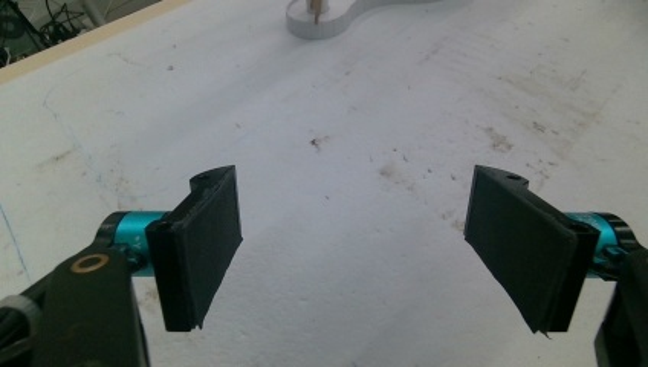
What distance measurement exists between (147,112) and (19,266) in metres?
0.124

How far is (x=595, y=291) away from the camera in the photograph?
0.150 metres

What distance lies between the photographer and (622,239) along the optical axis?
0.247 ft

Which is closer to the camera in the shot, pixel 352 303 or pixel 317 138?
pixel 352 303

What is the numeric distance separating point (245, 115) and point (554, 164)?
7.92 inches

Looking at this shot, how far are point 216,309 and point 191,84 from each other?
0.182m

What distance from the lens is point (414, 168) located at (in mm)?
200

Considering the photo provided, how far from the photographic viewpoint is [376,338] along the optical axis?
14.6 centimetres

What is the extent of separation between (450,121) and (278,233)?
0.135 m

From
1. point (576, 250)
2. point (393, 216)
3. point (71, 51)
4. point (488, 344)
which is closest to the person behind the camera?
point (576, 250)

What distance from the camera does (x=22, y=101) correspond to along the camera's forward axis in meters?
0.264

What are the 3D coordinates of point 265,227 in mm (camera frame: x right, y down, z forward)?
(-32, 24, 183)

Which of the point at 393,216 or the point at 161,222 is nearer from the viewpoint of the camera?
the point at 161,222

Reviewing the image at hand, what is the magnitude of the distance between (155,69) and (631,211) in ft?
1.122

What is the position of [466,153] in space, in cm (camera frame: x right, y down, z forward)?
(8.8, -1.9, 20.4)

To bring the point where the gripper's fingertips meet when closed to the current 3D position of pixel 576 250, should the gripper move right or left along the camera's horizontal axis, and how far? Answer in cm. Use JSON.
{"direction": "right", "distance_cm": 4.3}

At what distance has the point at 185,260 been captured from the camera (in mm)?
72

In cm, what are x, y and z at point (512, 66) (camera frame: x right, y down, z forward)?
(14.5, -9.0, 25.3)

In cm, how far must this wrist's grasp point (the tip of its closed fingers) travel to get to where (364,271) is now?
6.3

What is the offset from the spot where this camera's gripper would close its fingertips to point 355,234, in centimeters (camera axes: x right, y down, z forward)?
(0.7, 2.0, 6.3)

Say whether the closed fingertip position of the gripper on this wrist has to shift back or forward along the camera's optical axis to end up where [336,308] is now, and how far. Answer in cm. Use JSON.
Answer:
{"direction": "forward", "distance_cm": 4.1}

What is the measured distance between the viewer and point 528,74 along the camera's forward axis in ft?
0.807

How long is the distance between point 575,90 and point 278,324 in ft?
0.824

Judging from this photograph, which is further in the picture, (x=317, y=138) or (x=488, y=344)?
(x=317, y=138)

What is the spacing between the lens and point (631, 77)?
238 millimetres

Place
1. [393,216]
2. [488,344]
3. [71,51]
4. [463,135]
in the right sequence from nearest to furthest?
[488,344]
[393,216]
[463,135]
[71,51]

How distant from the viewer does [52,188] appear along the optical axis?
0.685ft
